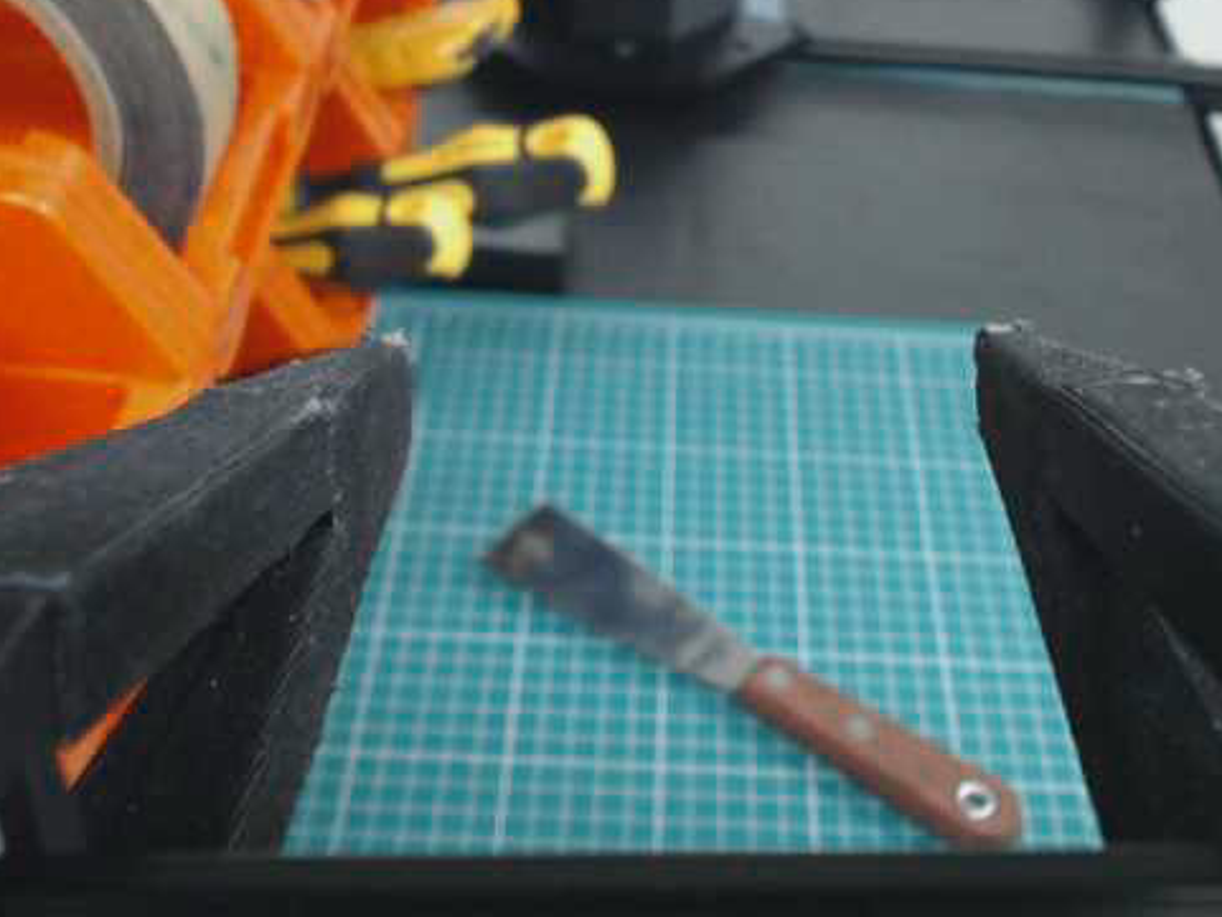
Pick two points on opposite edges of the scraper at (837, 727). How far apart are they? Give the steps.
True size ≈ 21.8 cm
Edges: (508, 530), (1020, 837)
Size in the image = √((1020 − 508)² + (837 − 530)²) = 597 px
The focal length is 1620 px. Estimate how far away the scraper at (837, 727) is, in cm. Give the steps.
Depth = focal length × true size ÷ size in the image = 1620 × 21.8 ÷ 597 = 59.2 cm
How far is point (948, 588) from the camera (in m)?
0.624
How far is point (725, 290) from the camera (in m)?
0.784
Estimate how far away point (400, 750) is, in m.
0.531
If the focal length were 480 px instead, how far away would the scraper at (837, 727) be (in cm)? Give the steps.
Depth = focal length × true size ÷ size in the image = 480 × 21.8 ÷ 597 = 17.5 cm
